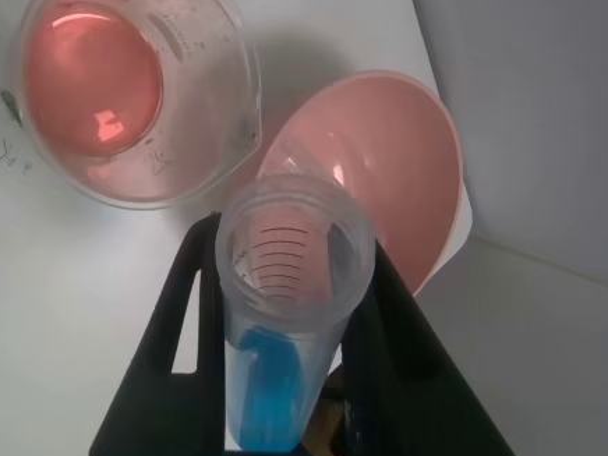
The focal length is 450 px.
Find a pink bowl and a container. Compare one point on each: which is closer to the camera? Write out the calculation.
Pink bowl: at (384, 156), depth ≈ 28.8 cm
Container: at (130, 94), depth ≈ 23.7 cm
Compare the depths: 23.7 < 28.8
Answer: container
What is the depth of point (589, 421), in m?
0.372
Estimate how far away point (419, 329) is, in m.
0.086
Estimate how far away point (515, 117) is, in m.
0.303
